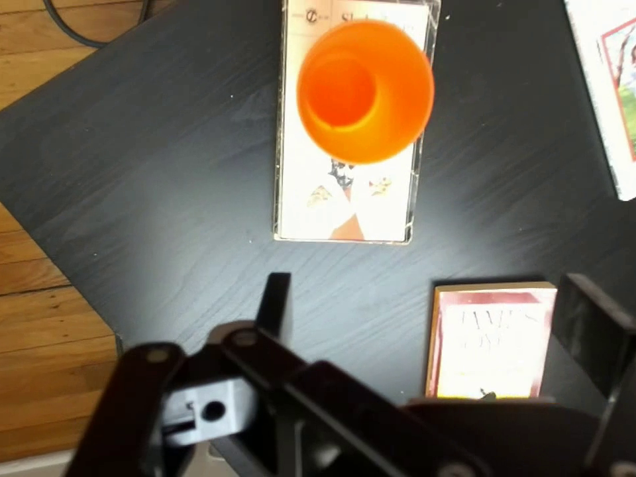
Tell me if the spot at pixel (264,156) is nearer to the camera than 20 centimetres.
=> No
depth check: the spot at pixel (103,122) beyond the spot at pixel (527,313)?
=> No
Say how far the spot at pixel (103,122) is from the spot at pixel (451,221). Roughly is fine. Tell me briefly.
=> roughly 28 centimetres
How far off is the spot at pixel (286,386) from whoever took this picture? Roughly is fine. Tell me briefly.
=> Looks like 9 centimetres.
